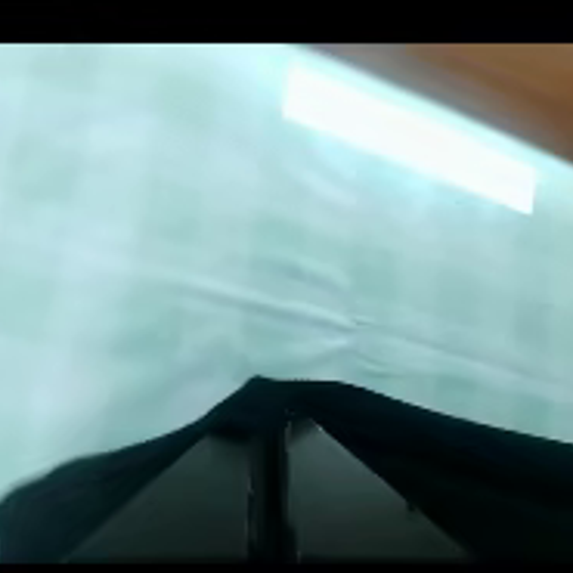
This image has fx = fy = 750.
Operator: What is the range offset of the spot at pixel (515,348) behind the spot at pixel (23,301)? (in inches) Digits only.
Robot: 6.5
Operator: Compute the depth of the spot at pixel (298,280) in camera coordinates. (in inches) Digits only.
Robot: 20.1
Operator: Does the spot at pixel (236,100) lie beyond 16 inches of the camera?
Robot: Yes
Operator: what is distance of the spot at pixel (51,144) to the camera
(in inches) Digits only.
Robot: 17.9
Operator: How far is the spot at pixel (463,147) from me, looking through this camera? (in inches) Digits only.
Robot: 24.5
